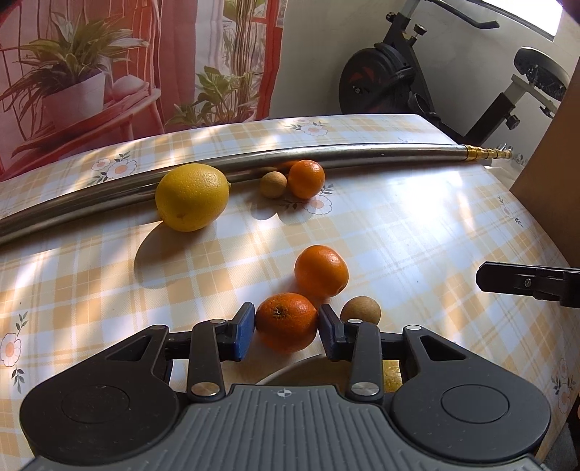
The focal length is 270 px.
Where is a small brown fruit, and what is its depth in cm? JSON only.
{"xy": [363, 308], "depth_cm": 16.8}
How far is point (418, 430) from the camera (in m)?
0.043
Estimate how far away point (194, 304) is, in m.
0.178
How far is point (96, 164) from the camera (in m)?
0.266
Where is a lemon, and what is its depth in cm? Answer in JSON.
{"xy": [192, 195], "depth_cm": 18.6}
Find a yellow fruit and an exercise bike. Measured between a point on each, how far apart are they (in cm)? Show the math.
Yellow fruit: pixel (272, 183), depth ≈ 24.0 cm
Exercise bike: pixel (381, 79), depth ≈ 93.6 cm
Offset in the image plane ≈ 77.3 cm
Depth offset = 93.6 - 24.0 = 69.6 cm
Total distance = sqrt(offset in the image plane^2 + depth offset^2) = sqrt(77.3^2 + 69.6^2) = 104.0 cm
